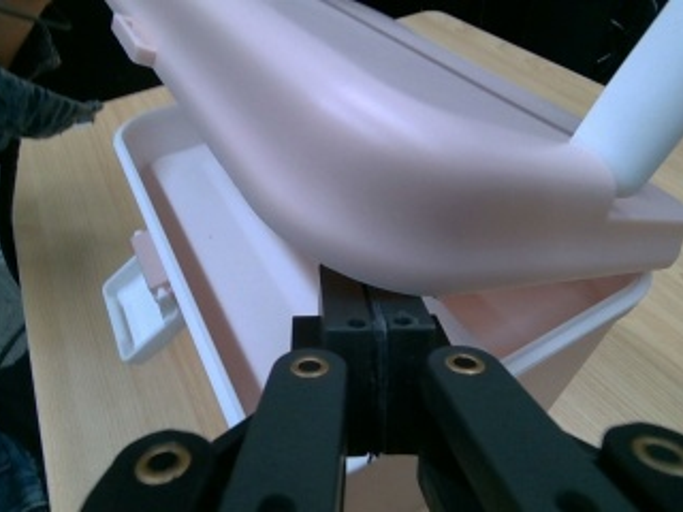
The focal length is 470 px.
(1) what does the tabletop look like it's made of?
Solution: light wood or wood-look laminate
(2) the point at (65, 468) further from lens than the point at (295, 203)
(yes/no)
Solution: yes
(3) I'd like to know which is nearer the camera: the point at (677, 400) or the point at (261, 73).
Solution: point at (261, 73)
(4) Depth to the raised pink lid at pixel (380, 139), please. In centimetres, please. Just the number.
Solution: 7.3
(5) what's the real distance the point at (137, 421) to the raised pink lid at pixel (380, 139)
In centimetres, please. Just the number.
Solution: 26.2
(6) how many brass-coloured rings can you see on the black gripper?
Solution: four
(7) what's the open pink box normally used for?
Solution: storing or carrying things
